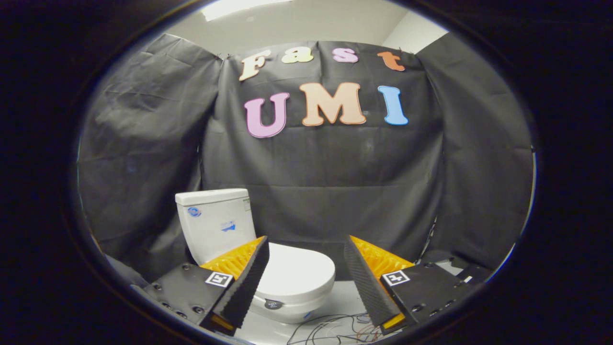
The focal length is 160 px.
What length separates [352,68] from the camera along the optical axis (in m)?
0.722

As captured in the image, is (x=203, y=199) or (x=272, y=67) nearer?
(x=203, y=199)

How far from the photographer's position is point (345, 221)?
82.6 centimetres

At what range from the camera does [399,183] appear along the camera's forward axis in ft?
2.581

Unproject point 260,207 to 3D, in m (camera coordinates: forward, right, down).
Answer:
(0.861, -0.293, 0.188)

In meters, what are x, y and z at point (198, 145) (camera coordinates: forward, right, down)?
(0.776, -0.705, -0.236)

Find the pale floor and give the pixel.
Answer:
[342,299]

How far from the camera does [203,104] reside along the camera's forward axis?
28.52 inches

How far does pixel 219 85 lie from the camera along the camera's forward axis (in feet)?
2.679

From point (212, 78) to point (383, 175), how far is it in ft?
4.642

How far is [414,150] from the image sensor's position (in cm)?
74.5

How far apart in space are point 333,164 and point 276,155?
311mm

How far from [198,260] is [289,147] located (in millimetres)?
783

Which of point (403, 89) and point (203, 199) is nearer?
point (203, 199)

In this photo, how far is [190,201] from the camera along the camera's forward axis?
0.432 metres

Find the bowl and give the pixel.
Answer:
(287, 309)

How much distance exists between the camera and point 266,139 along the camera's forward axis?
833mm

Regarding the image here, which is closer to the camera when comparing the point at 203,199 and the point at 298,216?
the point at 203,199

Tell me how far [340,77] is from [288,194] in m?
0.844
